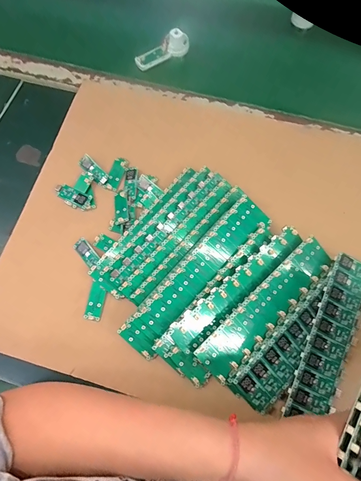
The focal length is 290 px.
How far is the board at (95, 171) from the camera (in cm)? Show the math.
Edge pixels: (81, 158), (106, 183)
Actual size ~ 4.8 cm
Apparent size = sqrt((106 - 81)**2 + (183 - 158)**2) = 35 px
Distance from the camera = focal length * actual size / apparent size = 290 * 4.8 / 35 = 39.8 cm
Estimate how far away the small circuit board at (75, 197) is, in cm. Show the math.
Edge pixels: (55, 191), (95, 205)
Actual size ~ 5.6 cm
Apparent size = sqrt((95 - 55)**2 + (205 - 191)**2) = 42 px
Distance from the camera = focal length * actual size / apparent size = 290 * 5.6 / 42 = 38.7 cm
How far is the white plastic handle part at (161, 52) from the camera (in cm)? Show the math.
Edge pixels: (140, 70), (186, 34)
Actual size ~ 9.4 cm
Apparent size = sqrt((186 - 140)**2 + (70 - 34)**2) = 58 px
Distance from the camera = focal length * actual size / apparent size = 290 * 9.4 / 58 = 47.0 cm
